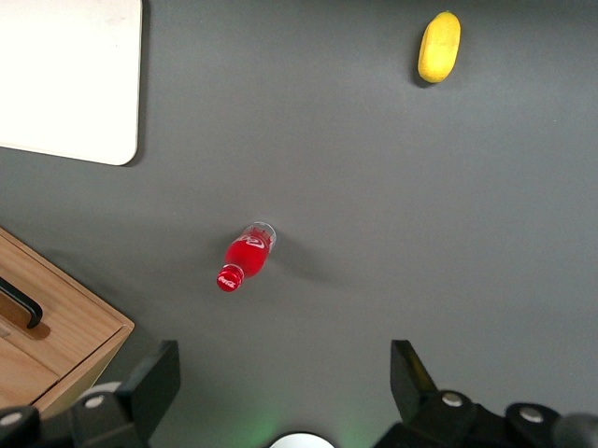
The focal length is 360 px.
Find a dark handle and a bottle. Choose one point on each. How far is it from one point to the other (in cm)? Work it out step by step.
Dark handle: pixel (7, 288), depth: about 50.1 cm
Bottle: pixel (248, 252), depth: about 47.0 cm
Offset in the image plane: about 34.9 cm
Depth offset = 50.1 - 47.0 = 3.1 cm
Distance = sqrt(offset in the image plane^2 + depth offset^2) = sqrt(34.9^2 + 3.1^2) = 35.0 cm
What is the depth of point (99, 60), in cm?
54.5
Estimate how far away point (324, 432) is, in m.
0.689
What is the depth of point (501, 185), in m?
0.556
